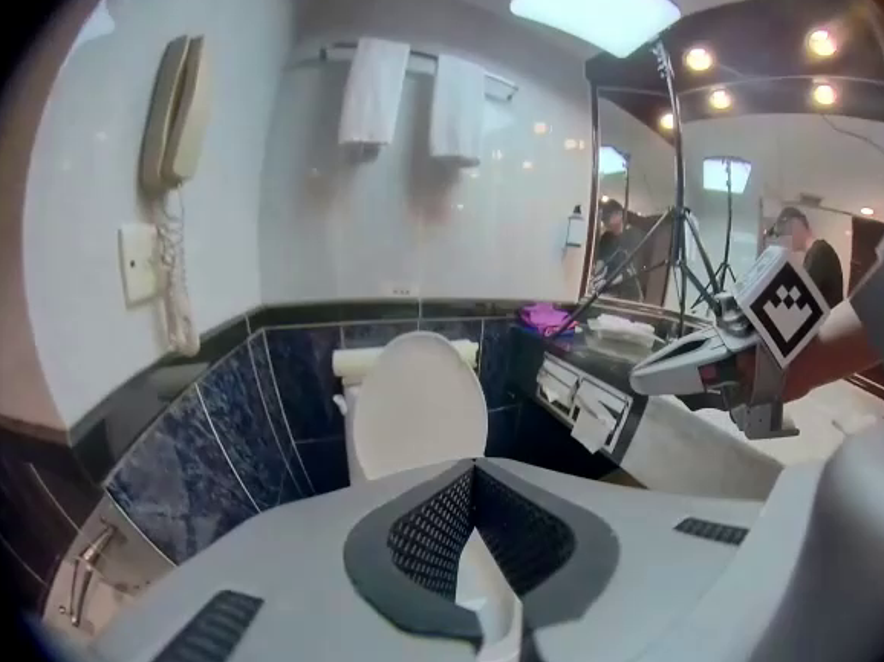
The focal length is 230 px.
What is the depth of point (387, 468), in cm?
53.2
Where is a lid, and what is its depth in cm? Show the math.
Location: (419, 412)
Edge pixels: (353, 414), (480, 387)
Apparent size = sqrt((480 - 353)**2 + (414 - 387)**2) = 130 px
Actual size ~ 32.5 cm
Depth = focal length * actual size / apparent size = 230 * 32.5 / 130 = 57.5 cm
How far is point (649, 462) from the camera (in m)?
0.42
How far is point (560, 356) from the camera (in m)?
0.66
